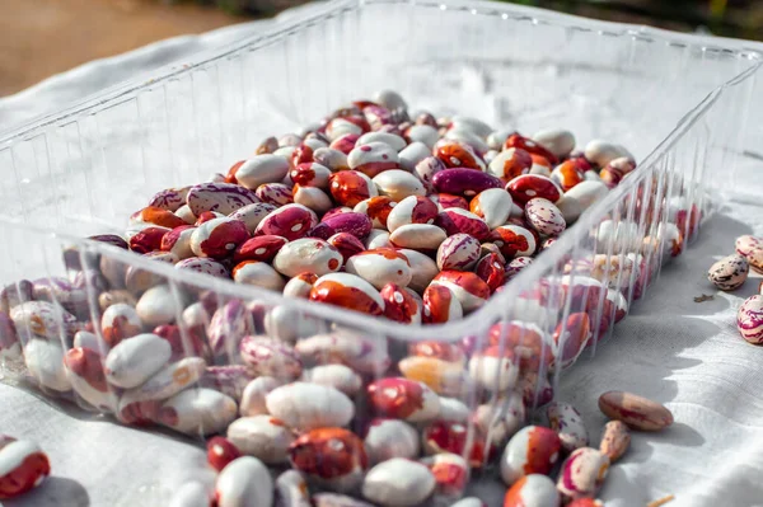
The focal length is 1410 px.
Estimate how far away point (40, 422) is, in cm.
26.9
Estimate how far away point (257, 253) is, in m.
0.284
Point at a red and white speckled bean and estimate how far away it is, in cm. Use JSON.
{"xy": [309, 405], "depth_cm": 23.9}
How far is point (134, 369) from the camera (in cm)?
25.3
